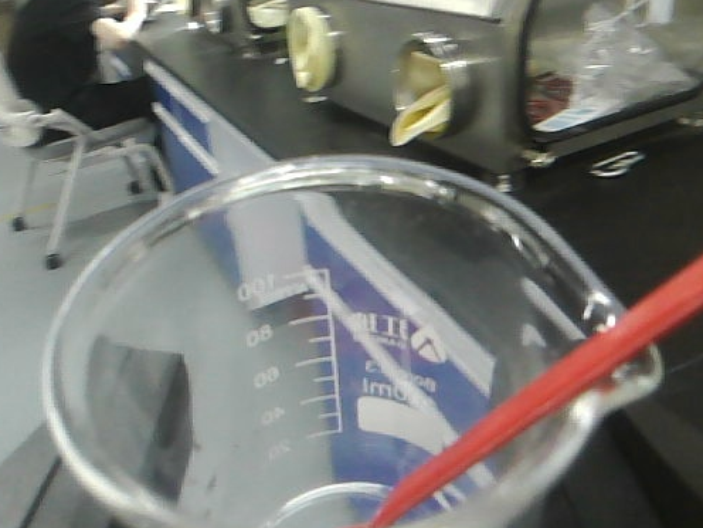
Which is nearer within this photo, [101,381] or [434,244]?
[101,381]

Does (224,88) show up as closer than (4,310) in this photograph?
Yes

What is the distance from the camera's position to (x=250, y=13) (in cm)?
190.8

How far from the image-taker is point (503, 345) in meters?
0.124

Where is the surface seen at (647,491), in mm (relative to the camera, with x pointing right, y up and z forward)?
(36, -28, 89)

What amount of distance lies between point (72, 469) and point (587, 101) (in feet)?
3.411

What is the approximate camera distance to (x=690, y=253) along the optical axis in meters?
0.769

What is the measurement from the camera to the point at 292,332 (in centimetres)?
16.3

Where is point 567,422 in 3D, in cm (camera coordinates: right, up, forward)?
(2.7, -2.0, 9.1)

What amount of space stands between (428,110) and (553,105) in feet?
0.597

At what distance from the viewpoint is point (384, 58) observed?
1.102 m

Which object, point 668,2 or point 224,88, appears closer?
point 668,2

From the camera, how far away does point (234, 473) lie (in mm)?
140

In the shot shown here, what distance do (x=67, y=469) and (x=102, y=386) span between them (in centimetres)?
1.4

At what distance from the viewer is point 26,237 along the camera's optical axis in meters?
2.991

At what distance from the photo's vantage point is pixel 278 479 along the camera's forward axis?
149mm

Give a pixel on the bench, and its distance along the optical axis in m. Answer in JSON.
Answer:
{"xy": [682, 224], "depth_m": 0.829}

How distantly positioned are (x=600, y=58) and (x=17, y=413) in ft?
5.577
